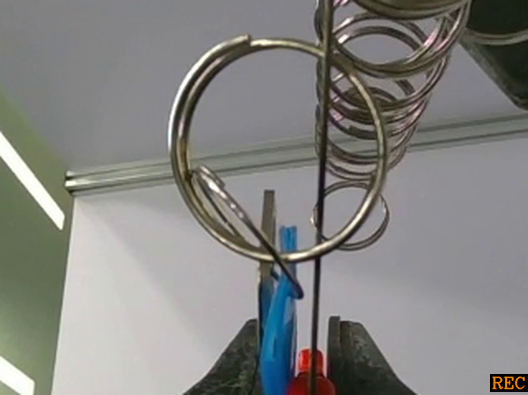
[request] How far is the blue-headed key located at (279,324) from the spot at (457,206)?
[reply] about 866 millimeters
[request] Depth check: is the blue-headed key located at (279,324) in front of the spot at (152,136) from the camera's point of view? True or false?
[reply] true
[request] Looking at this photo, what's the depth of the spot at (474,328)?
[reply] about 829 millimeters
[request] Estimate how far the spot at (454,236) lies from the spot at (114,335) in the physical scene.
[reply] about 467 millimeters
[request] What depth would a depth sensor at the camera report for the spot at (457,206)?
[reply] about 934 millimeters
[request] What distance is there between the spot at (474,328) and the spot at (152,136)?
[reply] about 507 millimeters
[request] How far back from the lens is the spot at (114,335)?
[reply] about 949 millimeters
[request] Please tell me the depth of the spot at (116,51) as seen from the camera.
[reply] about 887 millimeters
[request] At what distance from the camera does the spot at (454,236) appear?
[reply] about 909 millimeters
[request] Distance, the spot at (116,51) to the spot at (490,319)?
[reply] about 557 millimeters
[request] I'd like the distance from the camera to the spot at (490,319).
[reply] about 832 millimeters
